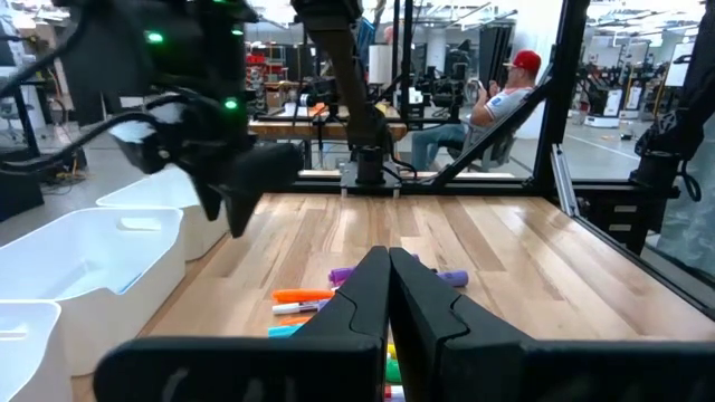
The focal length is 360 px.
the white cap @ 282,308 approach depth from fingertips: 232 mm
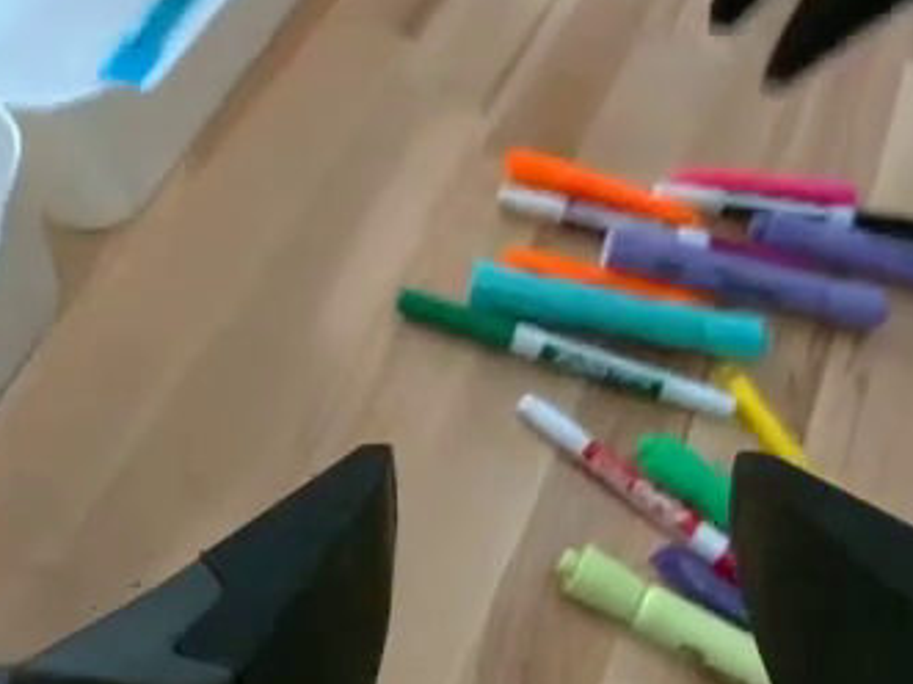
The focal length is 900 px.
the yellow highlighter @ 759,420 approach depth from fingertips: 219 mm
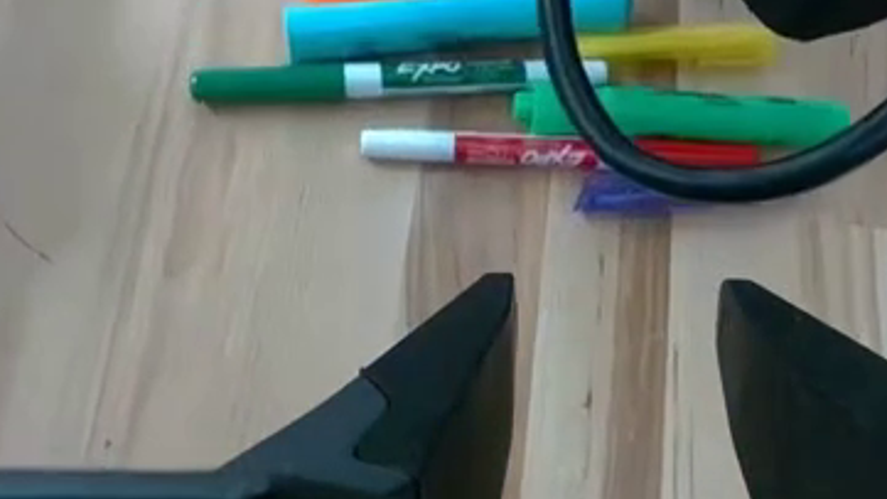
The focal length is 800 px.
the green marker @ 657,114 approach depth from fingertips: 171 mm
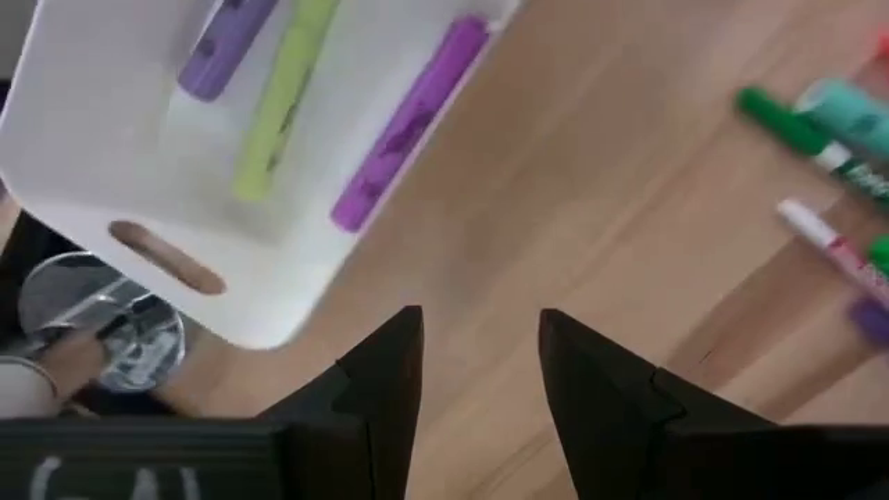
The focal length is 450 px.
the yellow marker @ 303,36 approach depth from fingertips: 137 mm
